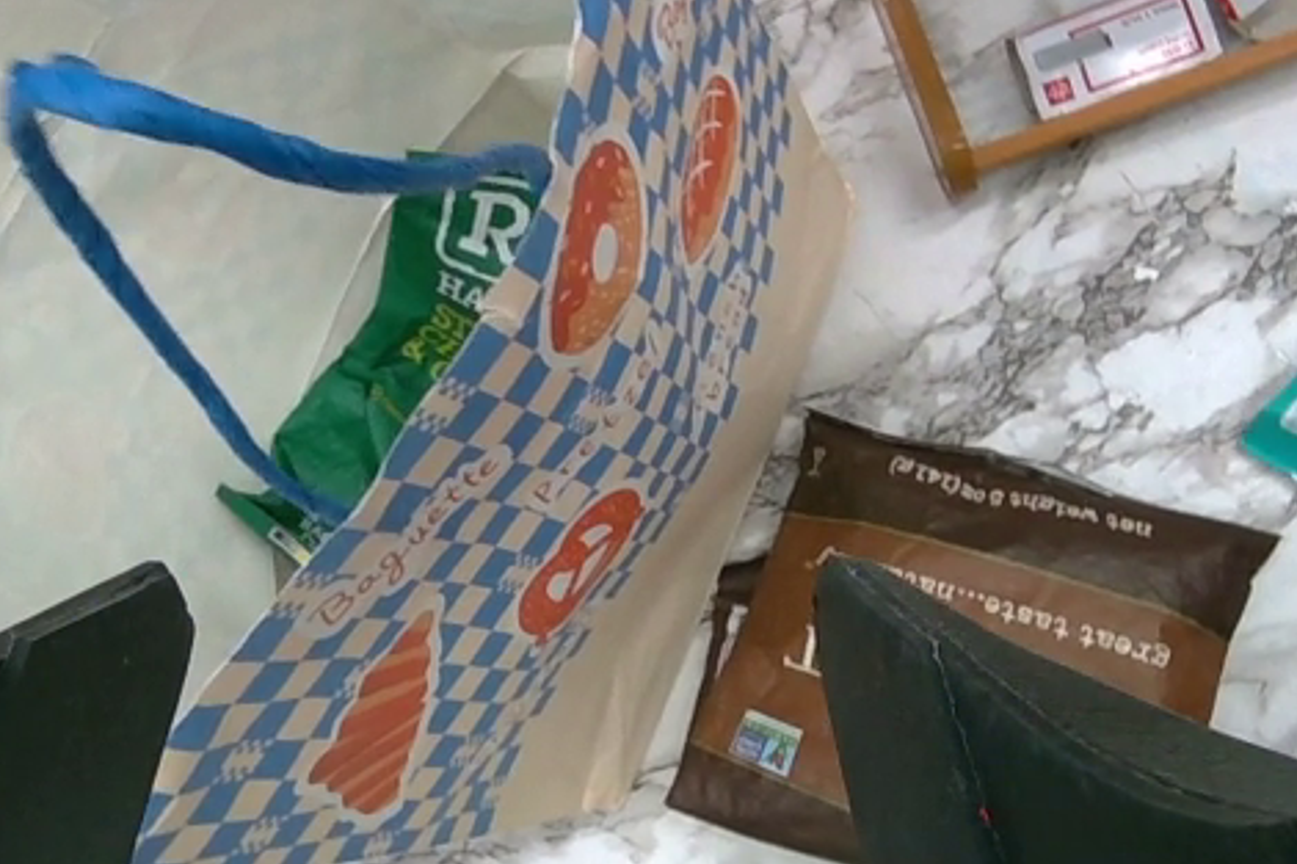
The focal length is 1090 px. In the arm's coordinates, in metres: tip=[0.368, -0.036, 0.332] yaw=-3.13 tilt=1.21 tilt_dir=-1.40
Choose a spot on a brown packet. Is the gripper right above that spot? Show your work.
Brown packet: at (1113, 586)
Going straight down, the gripper lands at: (836, 716)
Error right in the picture ≈ 0.101 m
Error up in the picture ≈ 0.037 m
Picture right, in the arm's axes = (cos(yaw), sin(yaw)) = (cos(-3.13), sin(-3.13)) = (-1.000, -0.012)
Picture up, in the arm's axes = (-sin(yaw), cos(yaw)) = (0.012, -1.000)
Move = error right × picture right + error up × picture up = 0.101 × (-1.000, -0.012) + 0.037 × (0.012, -1.000) = (-0.101, -0.038) m
Target = tip + move = (0.368, -0.036) + (-0.101, -0.038) = (0.267, -0.074) m
Length of the move = √((-0.101)² + (-0.038)²) = 0.108 m
Lined up (within 0.02 m)? 0.108 ≥ 0.02, so no
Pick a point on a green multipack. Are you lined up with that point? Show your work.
Green multipack: at (451, 241)
Going straight down, the gripper lands at: (836, 716)
Error right in the picture ≈ -0.141 m
Error up in the picture ≈ 0.205 m
Picture right, in the arm's axes = (cos(yaw), sin(yaw)) = (cos(-3.13), sin(-3.13)) = (-1.000, -0.012)
Picture up, in the arm's axes = (-sin(yaw), cos(yaw)) = (0.012, -1.000)
Move = error right × picture right + error up × picture up = -0.141 × (-1.000, -0.012) + 0.205 × (0.012, -1.000) = (0.143, -0.203) m
Target = tip + move = (0.368, -0.036) + (0.143, -0.203) = (0.511, -0.239) m
Length of the move = √(0.143² + (-0.203)²) = 0.248 m
Lined up (within 0.02 m)? 0.248 ≥ 0.02, so no
